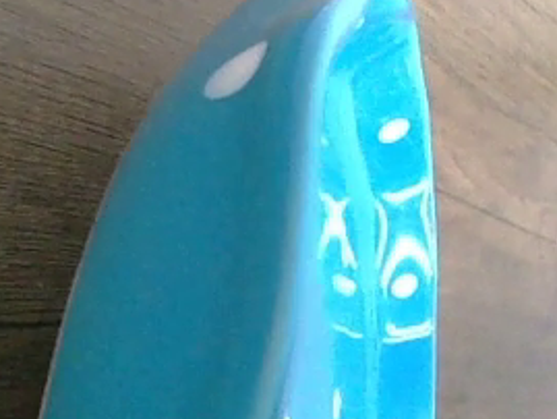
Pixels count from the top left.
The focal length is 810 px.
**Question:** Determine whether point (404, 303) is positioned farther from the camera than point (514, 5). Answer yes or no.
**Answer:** No.

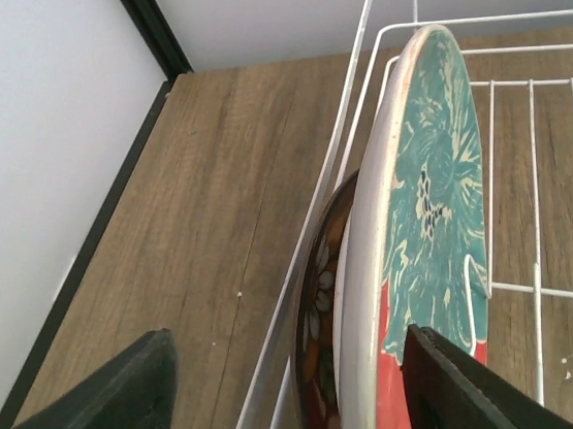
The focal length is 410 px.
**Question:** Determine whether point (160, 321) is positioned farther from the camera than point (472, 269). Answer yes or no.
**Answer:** Yes.

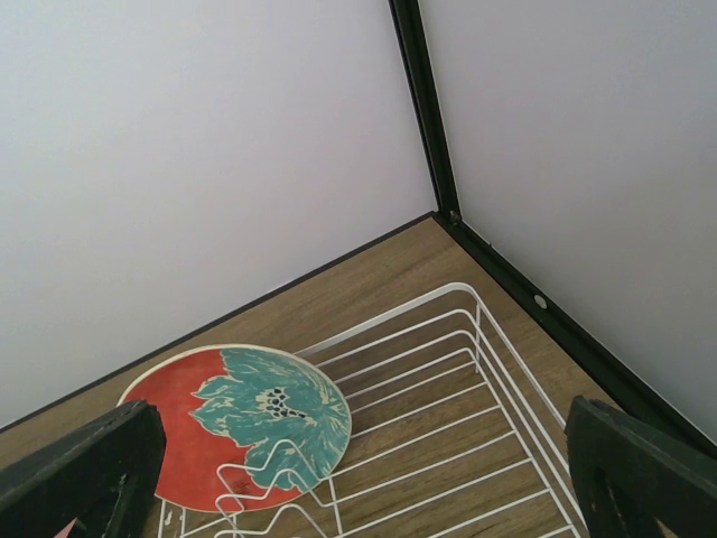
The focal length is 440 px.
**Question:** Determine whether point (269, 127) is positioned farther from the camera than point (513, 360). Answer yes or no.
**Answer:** Yes.

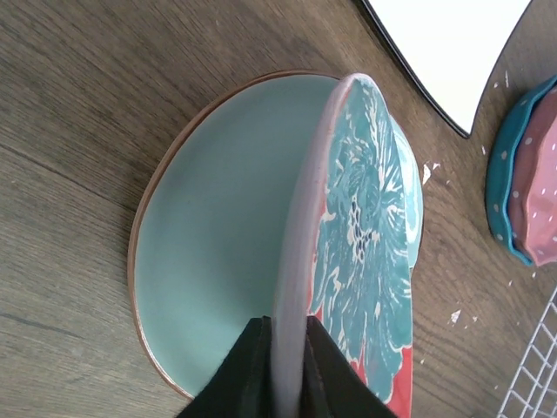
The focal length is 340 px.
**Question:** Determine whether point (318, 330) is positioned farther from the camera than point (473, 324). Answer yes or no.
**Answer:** No.

